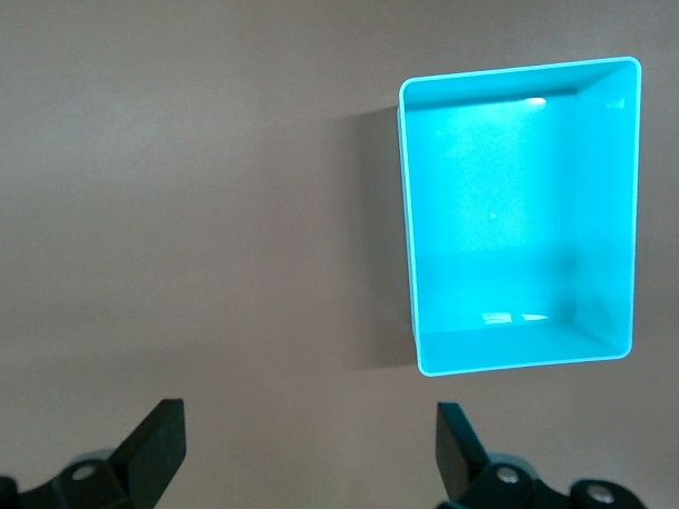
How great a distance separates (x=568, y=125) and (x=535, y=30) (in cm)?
12.0

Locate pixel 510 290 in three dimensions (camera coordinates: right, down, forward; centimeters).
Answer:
(22.7, 4.8, 56.6)

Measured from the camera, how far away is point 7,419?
24.09 inches

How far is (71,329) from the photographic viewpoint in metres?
0.586

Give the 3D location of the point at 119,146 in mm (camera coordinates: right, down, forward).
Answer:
(-277, -136, 540)

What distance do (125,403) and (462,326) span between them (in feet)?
1.588

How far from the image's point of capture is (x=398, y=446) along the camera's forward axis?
0.612 meters

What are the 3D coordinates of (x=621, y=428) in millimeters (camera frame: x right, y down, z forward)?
(400, 247, 601)

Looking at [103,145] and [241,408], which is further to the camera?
[241,408]

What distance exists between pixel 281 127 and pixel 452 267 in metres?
0.282

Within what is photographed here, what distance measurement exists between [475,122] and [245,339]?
1.345 ft

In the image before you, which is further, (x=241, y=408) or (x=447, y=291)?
(x=241, y=408)

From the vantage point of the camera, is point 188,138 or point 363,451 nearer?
point 188,138

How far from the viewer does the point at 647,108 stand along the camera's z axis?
1.711 ft

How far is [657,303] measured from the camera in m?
0.566

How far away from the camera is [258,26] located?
1.679 feet

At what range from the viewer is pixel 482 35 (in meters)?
0.510

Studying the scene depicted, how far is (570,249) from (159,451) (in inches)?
21.99

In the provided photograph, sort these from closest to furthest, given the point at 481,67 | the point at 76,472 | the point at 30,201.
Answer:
1. the point at 76,472
2. the point at 481,67
3. the point at 30,201

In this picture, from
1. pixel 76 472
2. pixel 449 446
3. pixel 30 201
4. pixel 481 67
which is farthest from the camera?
pixel 30 201

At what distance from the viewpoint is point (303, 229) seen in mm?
557

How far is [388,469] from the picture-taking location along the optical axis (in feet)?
2.034
